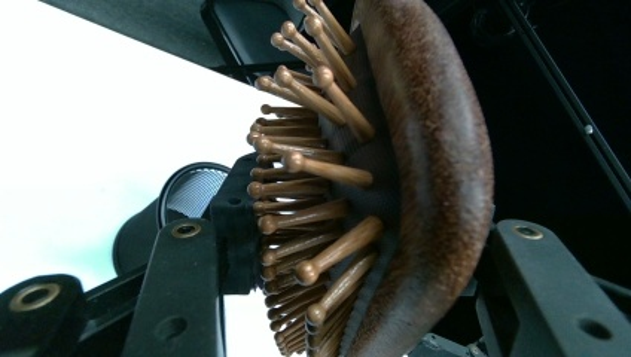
**Question:** What depth would a depth sensor at the camera report for the bristles at [313, 185] (centimeters)?
**Answer:** 8.9

**Question:** Tell me which of the surface at [219, 142] and the surface at [98, 97] sits nearer to the lens.
**Answer:** surface at [98, 97]

**Question:** Check whether the surface at [607, 241] lies at a greater depth than the surface at [63, 89]. (yes/no)
**Answer:** Yes.

**Question:** What's the distance between the surface at [607, 241] and the bristles at [313, 185] (centimeters)?
**Answer:** 115.7

**Question:** The surface at [173, 183] is how far from the camera (centimeters)?
**Answer:** 21.7

**Question:** quick check: the surface at [447, 23] or the surface at [148, 118] closer to cam?
**Answer:** surface at [148, 118]

